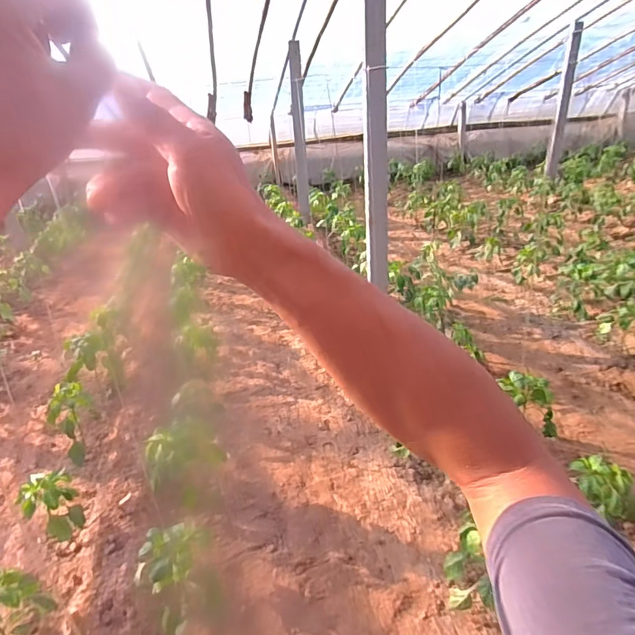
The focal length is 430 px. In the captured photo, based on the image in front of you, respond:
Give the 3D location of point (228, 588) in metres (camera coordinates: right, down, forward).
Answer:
(-0.340, 1.008, 1.689)

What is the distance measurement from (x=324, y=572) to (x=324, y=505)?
0.296m

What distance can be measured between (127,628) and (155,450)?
592 millimetres

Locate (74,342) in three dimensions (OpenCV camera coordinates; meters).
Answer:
(-1.473, 0.146, 2.544)

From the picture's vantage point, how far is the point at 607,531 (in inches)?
11.58

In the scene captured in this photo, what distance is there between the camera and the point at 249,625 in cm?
160.1

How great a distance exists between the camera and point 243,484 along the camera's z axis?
2.193m

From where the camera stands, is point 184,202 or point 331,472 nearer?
point 184,202

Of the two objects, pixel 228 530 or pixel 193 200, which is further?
pixel 228 530

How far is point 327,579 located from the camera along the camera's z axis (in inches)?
67.96

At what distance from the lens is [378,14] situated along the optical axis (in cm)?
212.2

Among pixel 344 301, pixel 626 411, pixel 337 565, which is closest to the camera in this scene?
pixel 344 301

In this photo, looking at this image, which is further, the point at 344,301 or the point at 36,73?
the point at 344,301

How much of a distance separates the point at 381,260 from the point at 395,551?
1.709m

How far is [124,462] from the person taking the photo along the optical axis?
2177mm

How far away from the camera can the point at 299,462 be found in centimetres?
223.6

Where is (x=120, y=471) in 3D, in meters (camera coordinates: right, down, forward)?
(-0.975, 0.747, 2.136)

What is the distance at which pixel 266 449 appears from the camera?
7.639 ft

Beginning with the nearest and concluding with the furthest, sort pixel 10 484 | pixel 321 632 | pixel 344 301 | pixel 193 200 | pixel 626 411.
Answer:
pixel 193 200
pixel 344 301
pixel 321 632
pixel 10 484
pixel 626 411

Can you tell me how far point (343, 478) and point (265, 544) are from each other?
0.483 metres

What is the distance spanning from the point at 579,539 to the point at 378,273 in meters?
2.566

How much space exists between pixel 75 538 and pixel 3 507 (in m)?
0.431

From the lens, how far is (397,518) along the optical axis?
1.963 meters
